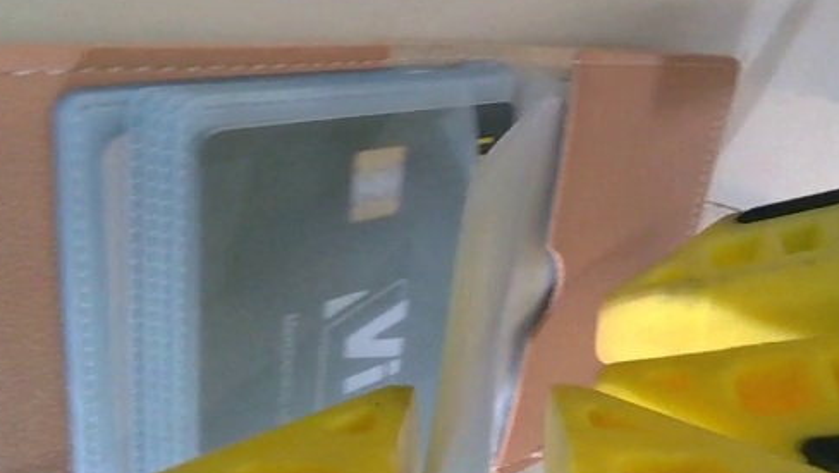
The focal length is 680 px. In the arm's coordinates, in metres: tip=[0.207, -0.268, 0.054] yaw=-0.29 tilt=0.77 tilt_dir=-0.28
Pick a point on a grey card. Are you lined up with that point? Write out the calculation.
Grey card: pixel (325, 272)
Spot straight below the gripper: (372, 335)
Error right in the picture ≈ -0.007 m
Error up in the picture ≈ 0.016 m
Picture right, in the arm's axes = (cos(yaw), sin(yaw)) = (cos(-0.29), sin(-0.29)) = (0.958, -0.286)
Picture up, in the arm's axes = (-sin(yaw), cos(yaw)) = (0.286, 0.958)
Move = error right × picture right + error up × picture up = -0.007 × (0.958, -0.286) + 0.016 × (0.286, 0.958) = (-0.002, 0.017) m
Goal = tip + move = (0.207, -0.268) + (-0.002, 0.017) = (0.205, -0.251) m
Length of the move = √((-0.002)² + 0.017²) = 0.017 m
Lined up (within 0.02 m)? 0.017 < 0.02, so yes
